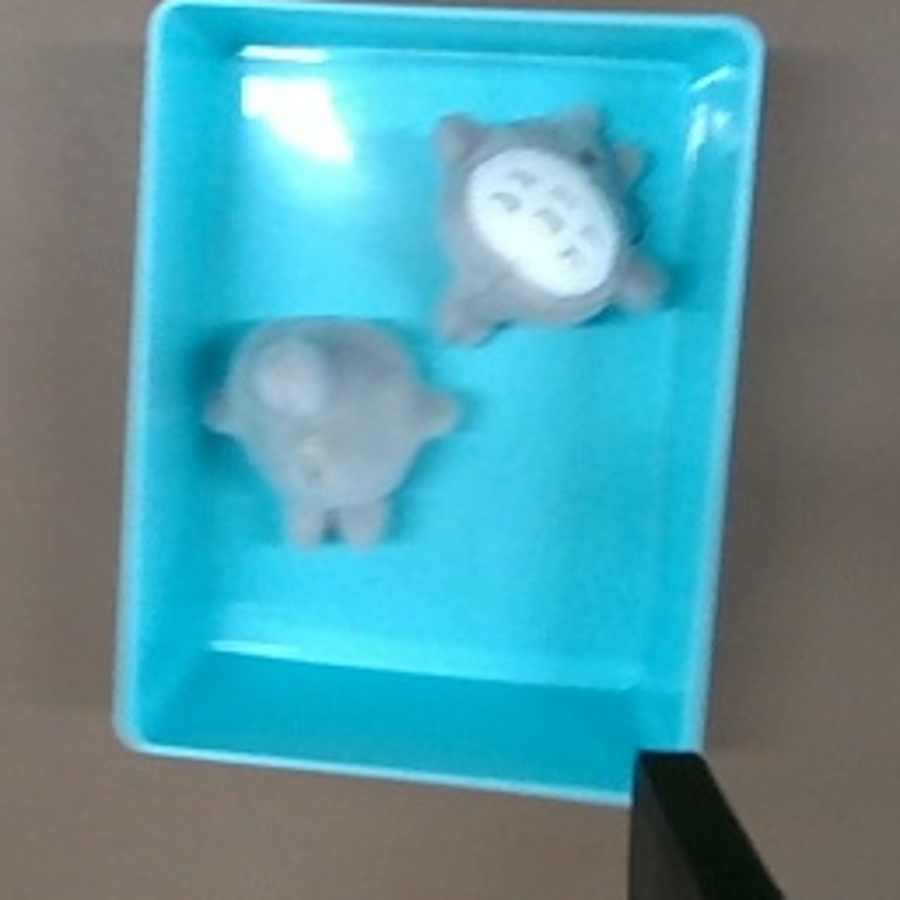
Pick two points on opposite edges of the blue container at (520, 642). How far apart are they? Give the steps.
True size: about 24.7 cm
Opposite edges: (129, 378), (730, 413)
Size in pixels = sqrt((730 - 129)^2 + (413 - 378)^2) = 602 px
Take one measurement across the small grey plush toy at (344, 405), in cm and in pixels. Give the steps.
True size: about 8.4 cm
Opposite edges: (268, 482), (402, 348)
Size in pixels = sqrt((402 - 268)^2 + (482 - 348)^2) = 190 px
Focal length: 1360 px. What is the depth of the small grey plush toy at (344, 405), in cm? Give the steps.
Distance from the camera = focal length * true size / size in pixels = 1360 * 8.4 / 190 = 60.1 cm
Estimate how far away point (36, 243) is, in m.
0.67
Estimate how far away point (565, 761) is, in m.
0.59
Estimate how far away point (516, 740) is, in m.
0.60
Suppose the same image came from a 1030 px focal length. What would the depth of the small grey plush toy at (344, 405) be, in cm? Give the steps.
Distance from the camera = focal length * true size / size in pixels = 1030 * 8.4 / 190 = 45.5 cm
